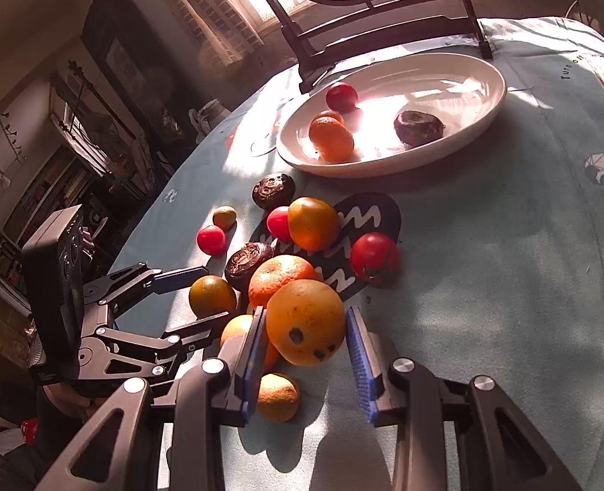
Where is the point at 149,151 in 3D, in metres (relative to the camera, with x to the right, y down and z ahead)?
(-1.162, -0.713, 1.762)

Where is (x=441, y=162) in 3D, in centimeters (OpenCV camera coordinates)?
(11.3, -6.7, 19.4)

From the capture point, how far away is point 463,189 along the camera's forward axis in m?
0.167

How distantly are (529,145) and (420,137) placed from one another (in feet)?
0.312

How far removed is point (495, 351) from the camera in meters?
0.100

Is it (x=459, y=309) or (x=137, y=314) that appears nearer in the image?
(x=459, y=309)

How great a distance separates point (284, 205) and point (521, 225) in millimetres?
204

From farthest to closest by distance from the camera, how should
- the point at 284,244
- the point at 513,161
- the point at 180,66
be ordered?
the point at 180,66 > the point at 284,244 > the point at 513,161

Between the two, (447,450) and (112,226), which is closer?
(447,450)

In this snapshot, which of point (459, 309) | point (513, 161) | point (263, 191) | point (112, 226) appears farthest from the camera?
point (112, 226)

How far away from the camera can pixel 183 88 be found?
140.0 cm

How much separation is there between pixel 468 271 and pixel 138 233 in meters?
0.536

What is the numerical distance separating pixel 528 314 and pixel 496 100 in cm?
19.0

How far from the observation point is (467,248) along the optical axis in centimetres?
14.2

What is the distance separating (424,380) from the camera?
0.068m

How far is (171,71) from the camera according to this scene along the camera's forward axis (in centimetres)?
130.1

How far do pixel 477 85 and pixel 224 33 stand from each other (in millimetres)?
1221

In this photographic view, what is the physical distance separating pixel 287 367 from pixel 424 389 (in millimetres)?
113

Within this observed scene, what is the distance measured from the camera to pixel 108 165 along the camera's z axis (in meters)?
2.724

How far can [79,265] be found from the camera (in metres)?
0.157

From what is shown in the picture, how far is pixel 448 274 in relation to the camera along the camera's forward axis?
0.141 metres

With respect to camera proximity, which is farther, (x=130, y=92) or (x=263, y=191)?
(x=130, y=92)

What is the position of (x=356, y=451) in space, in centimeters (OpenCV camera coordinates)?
(2.6, 10.4, 10.7)
